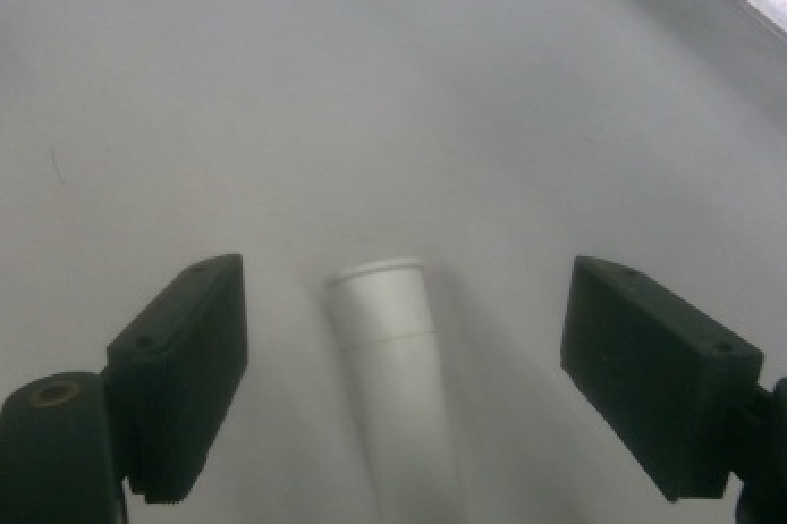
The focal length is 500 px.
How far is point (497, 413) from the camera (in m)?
0.134
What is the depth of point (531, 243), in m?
0.145
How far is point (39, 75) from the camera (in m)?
0.168
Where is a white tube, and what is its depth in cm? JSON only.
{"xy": [395, 343], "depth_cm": 11.5}
